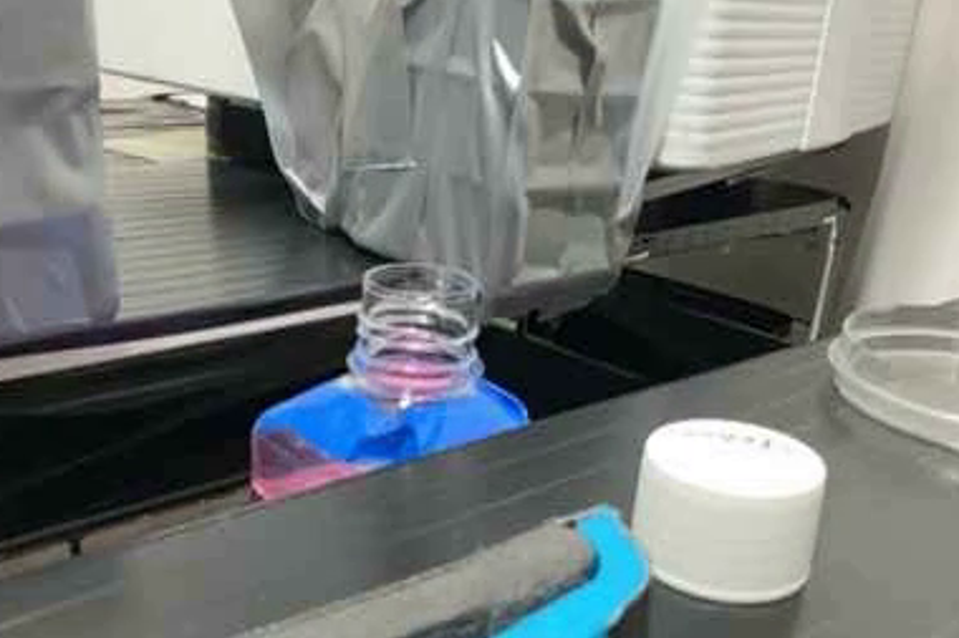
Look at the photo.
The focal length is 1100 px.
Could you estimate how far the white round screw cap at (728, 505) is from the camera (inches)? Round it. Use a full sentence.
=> The depth of the white round screw cap at (728, 505) is 9 in.
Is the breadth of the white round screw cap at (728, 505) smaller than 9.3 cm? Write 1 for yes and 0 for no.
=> 1
